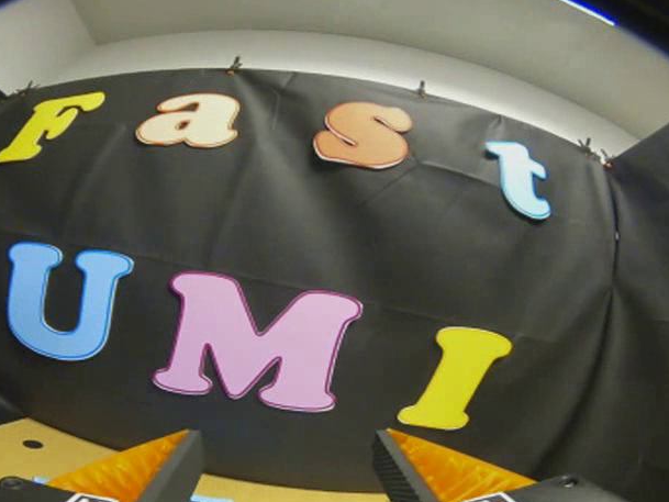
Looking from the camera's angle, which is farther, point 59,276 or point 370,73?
point 370,73

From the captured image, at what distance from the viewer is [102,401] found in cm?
55.1

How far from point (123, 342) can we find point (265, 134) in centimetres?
55.3

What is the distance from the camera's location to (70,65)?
68.1cm

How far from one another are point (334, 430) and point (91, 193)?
0.77 metres

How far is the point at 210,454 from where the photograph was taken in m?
0.57

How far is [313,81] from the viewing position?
0.71 meters

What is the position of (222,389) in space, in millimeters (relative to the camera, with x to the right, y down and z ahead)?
(-207, 293, 581)

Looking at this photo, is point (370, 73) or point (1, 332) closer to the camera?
point (1, 332)

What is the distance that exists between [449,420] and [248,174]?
27.22 inches

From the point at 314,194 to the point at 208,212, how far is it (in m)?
0.21

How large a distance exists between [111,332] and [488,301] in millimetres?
760

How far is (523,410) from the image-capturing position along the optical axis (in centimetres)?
63.5

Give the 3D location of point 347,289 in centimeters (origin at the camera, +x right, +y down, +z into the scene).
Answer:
(2.5, 7.9, 63.2)

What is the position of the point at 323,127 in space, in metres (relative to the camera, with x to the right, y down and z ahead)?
(-0.016, -0.288, 0.681)

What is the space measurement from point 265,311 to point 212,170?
333 millimetres

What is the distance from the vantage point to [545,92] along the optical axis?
0.83m

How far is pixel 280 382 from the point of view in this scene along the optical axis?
1.943 ft

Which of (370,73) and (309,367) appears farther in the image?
(370,73)

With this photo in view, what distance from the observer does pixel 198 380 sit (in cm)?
57.3

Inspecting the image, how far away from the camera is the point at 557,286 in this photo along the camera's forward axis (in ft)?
2.19
